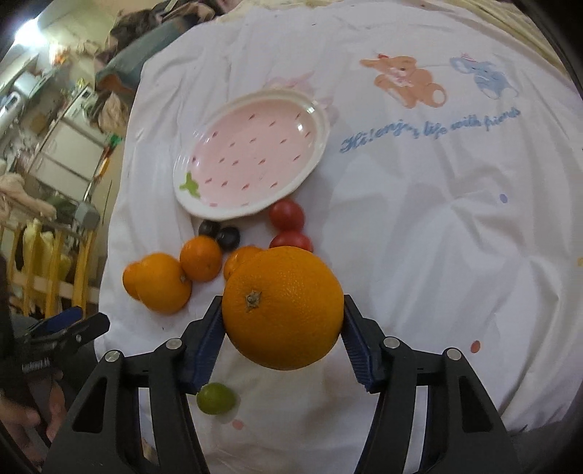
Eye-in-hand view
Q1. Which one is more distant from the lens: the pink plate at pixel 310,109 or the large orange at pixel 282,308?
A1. pink plate

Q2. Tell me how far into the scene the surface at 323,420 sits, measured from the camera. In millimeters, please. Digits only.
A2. 131

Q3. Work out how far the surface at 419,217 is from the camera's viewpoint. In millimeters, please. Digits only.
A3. 162

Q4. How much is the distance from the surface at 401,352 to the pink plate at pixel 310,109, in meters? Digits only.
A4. 0.255

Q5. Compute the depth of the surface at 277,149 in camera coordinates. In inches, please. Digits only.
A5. 9.9

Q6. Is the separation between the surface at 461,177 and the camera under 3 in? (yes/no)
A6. No

